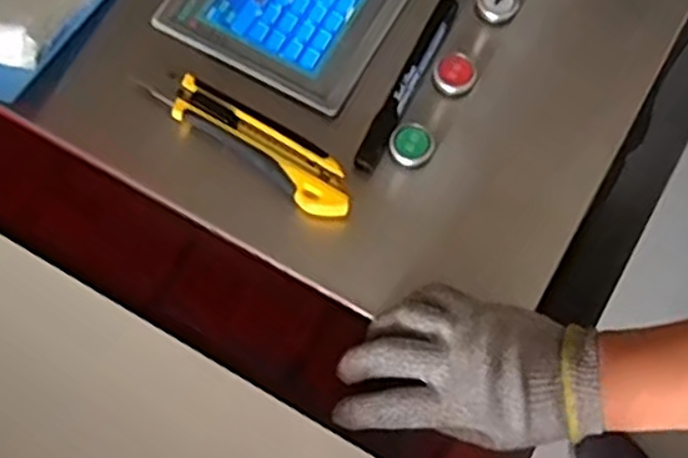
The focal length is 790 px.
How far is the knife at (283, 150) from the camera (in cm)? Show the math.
Edge pixels: (173, 98), (350, 204)
Actual size across the line of sight ≈ 13.0 cm
Size in pixels = √((350 - 173)² + (204 - 98)²) = 206 px
Depth = focal length × actual size / size in pixels = 790 × 13.0 / 206 = 49.9 cm
